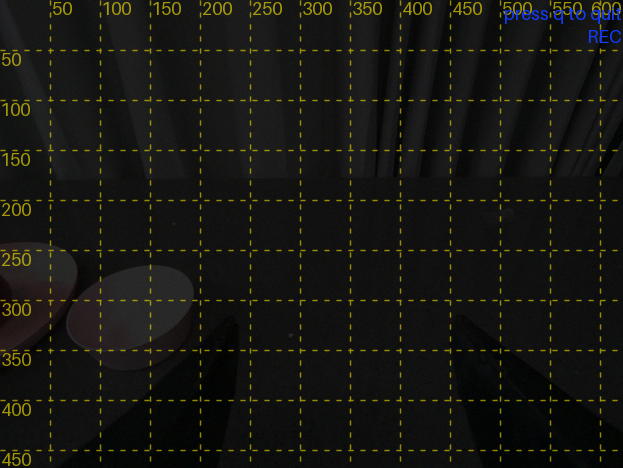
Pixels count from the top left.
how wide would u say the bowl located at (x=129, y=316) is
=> 12.0 centimeters
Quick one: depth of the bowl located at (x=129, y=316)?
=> 42.5 centimeters
